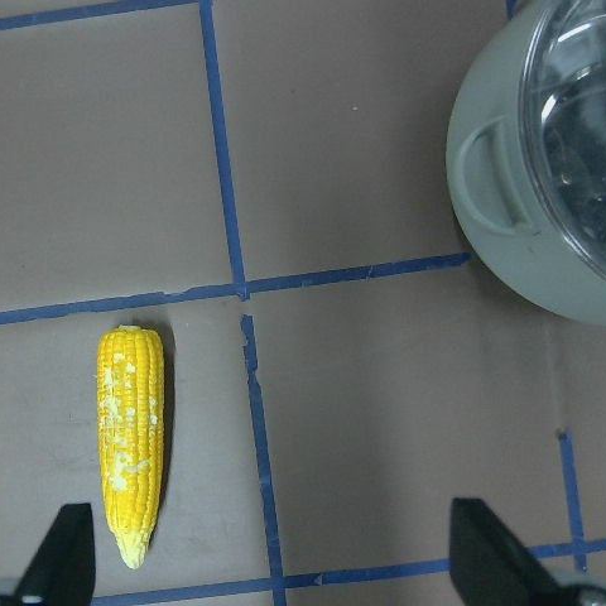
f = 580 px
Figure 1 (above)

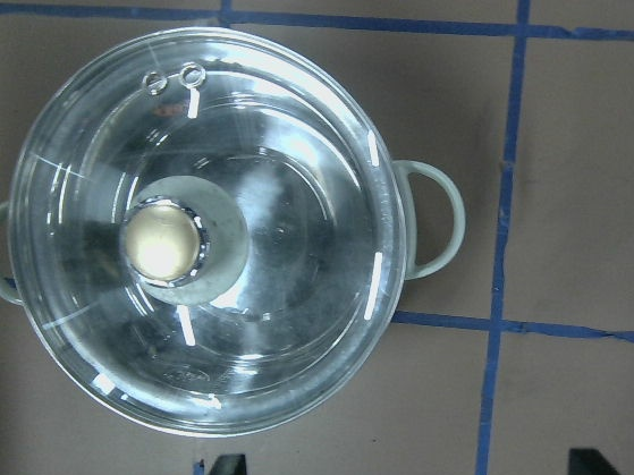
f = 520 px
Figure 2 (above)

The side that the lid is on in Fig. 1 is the right.
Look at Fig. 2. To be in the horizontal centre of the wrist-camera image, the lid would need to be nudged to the right.
